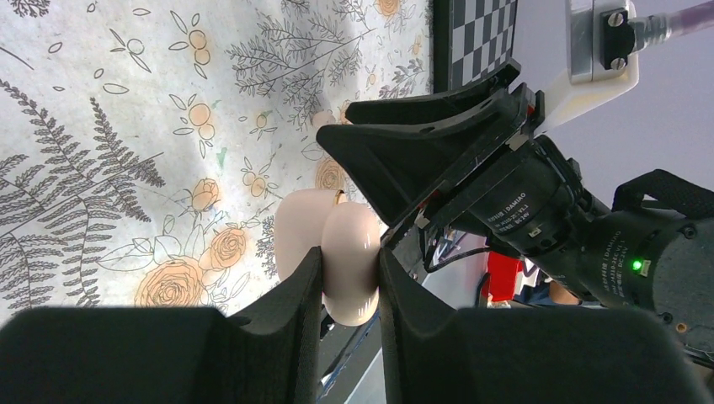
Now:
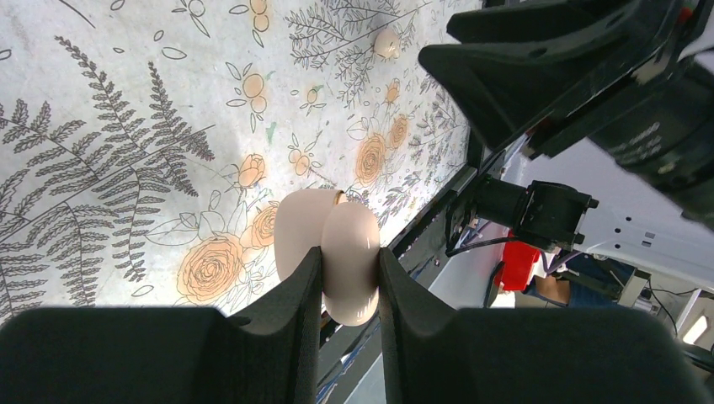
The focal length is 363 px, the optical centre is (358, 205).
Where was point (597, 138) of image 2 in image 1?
moved
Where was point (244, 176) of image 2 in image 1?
[198, 200]
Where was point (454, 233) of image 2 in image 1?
[429, 246]
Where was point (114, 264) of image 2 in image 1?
[65, 292]
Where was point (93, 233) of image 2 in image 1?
[41, 262]
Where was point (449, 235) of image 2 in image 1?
[424, 249]
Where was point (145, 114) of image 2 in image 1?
[89, 145]
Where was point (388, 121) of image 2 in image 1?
hidden
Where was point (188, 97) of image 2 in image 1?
[133, 128]
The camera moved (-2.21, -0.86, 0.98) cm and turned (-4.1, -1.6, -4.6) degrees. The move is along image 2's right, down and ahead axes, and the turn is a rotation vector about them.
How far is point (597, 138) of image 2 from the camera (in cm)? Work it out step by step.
Same point in image 1: it moved, so can't triangulate
Depth ≈ 19.5 cm
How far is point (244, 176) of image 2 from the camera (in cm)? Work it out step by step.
Same point in image 1: (198, 200)
Lens distortion: small
Without the rotation = (198, 200) rotated by (4.1, 1.6, 4.6) degrees = (211, 162)
Parallax in x = 211 - 244 = -33 px
Pixels from centre = 211 - 358 = -147 px
Depth = (focal length · move right - pixels from centre · move ahead) / parallax = (363 · (-2.21) - (-147) · 0.98) / (-33) = (-802.23 - (-144.06)) / (-33) = -658.17 / (-33) = 19.9 cm
